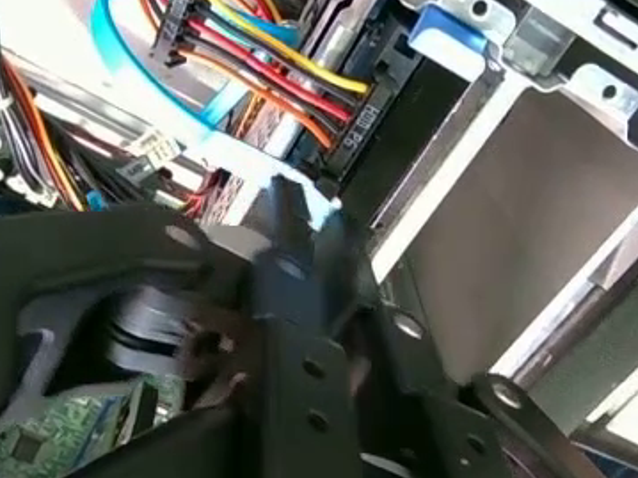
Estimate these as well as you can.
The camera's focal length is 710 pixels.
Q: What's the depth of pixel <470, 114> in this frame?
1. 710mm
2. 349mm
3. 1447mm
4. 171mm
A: 4. 171mm
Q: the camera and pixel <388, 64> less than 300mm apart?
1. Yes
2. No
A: 1. Yes
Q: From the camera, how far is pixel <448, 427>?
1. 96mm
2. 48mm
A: 1. 96mm
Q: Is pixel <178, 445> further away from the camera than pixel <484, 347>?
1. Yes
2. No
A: 2. No
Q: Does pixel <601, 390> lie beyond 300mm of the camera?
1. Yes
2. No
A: 2. No
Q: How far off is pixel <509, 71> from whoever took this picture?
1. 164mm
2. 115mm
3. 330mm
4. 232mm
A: 1. 164mm
